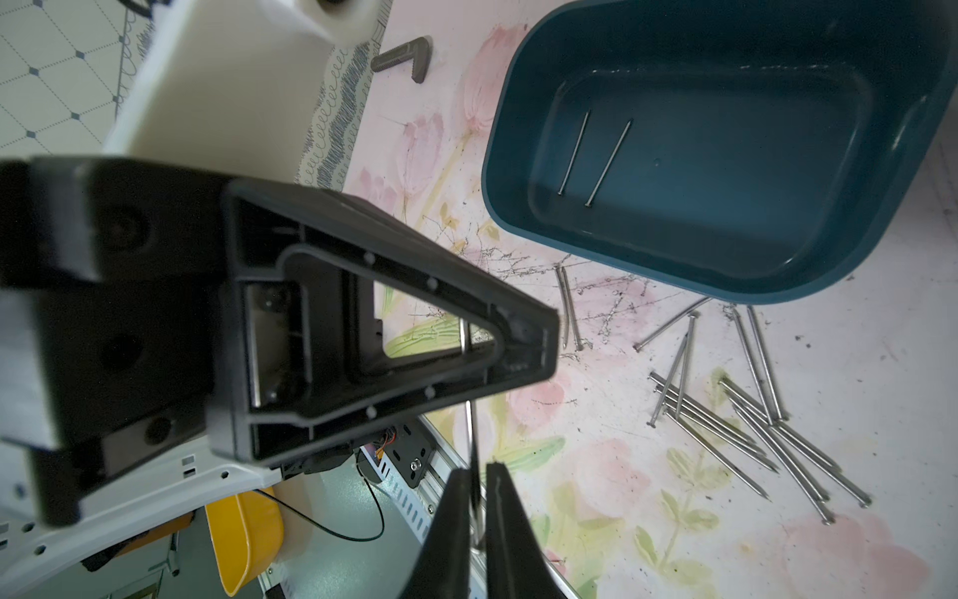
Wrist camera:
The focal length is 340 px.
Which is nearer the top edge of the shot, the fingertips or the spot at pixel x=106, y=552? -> the fingertips
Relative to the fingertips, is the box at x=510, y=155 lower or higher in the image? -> higher
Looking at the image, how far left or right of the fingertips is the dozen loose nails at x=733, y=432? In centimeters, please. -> right: 18.2 centimeters
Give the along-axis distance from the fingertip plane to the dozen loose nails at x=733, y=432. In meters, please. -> approx. 0.111 meters
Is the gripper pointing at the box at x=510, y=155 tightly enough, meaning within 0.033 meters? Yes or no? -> no
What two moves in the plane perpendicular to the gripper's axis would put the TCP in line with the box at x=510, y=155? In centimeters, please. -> right: 3.1 centimeters and up: 5.5 centimeters
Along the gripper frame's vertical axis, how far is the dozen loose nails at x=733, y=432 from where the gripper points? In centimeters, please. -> down: 10.1 centimeters
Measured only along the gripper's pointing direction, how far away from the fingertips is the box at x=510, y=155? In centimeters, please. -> approx. 26.8 centimeters
